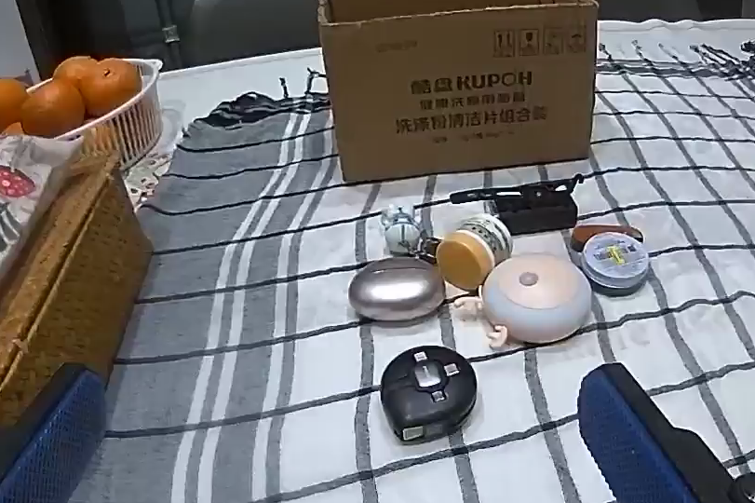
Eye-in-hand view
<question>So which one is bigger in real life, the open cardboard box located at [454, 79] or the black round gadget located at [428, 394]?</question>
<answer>open cardboard box</answer>
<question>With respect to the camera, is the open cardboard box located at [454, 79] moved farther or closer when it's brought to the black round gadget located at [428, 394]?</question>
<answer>closer</answer>
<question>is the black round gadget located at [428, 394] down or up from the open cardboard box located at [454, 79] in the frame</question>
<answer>down</answer>
